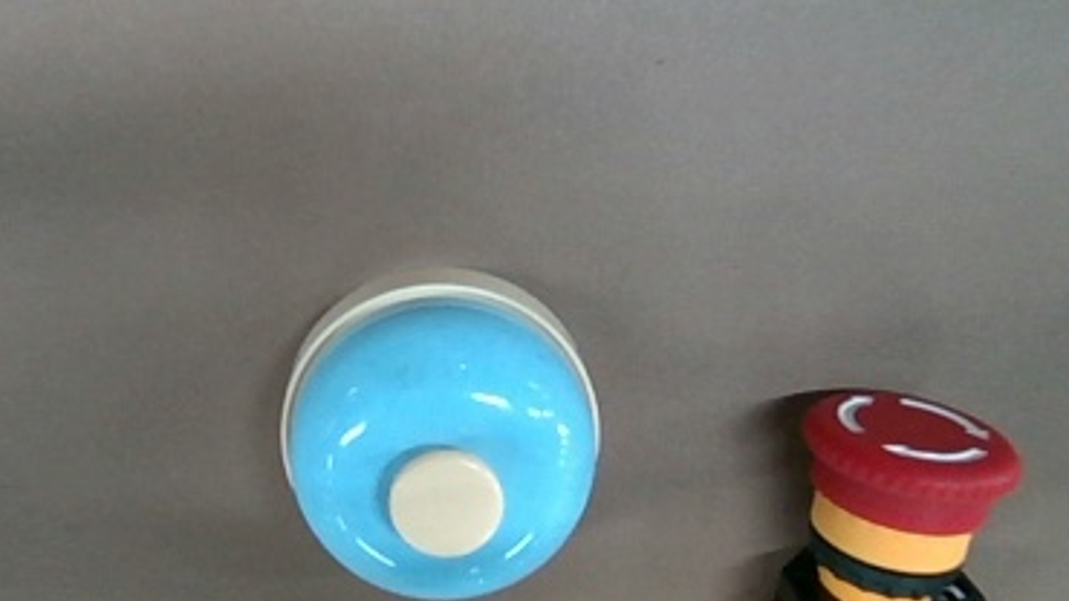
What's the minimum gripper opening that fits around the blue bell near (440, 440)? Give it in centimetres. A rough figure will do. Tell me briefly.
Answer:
I'd put it at 6 centimeters.
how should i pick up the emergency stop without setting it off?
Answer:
grip its sides, don't press the top
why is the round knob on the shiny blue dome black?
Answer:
it isn't black, the knob on the blue dome is cream.
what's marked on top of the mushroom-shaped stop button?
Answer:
it has curved white arrows going around the top.
